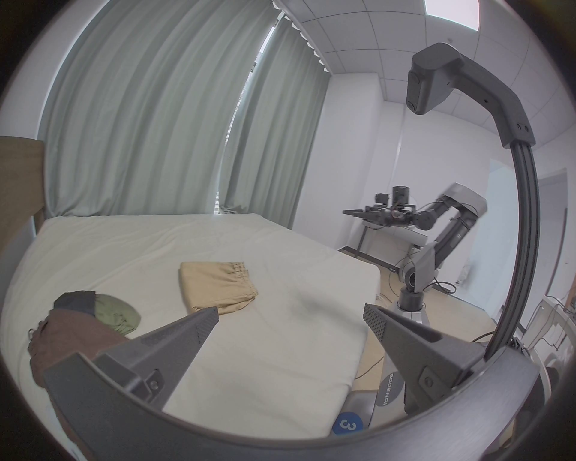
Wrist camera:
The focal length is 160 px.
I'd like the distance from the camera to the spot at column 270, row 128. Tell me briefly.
The camera is 1.54 m from the spot at column 270, row 128.
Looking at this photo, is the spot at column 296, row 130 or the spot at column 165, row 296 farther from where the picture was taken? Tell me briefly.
The spot at column 296, row 130 is farther.
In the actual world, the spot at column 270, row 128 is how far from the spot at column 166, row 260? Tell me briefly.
My estimate is 1.65 m.
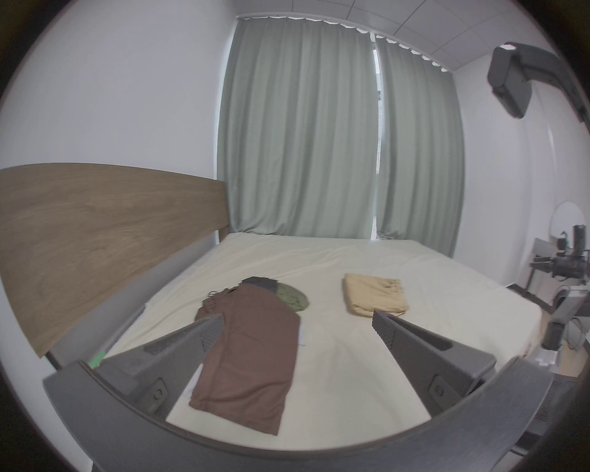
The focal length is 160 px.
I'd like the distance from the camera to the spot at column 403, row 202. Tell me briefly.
The camera is 1.44 m from the spot at column 403, row 202.
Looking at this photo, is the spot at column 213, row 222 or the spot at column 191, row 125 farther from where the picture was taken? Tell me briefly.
The spot at column 213, row 222 is farther.
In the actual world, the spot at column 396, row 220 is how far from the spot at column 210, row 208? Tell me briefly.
My estimate is 1.73 m.
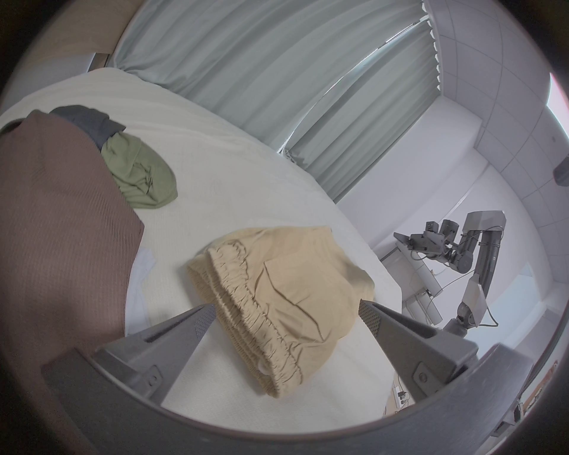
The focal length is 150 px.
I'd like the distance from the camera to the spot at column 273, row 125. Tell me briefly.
The camera is 1.09 m from the spot at column 273, row 125.
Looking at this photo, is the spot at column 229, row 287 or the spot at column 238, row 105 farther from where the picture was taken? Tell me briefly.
The spot at column 238, row 105 is farther.
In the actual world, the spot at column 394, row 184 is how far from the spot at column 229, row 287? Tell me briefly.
My estimate is 2.40 m.
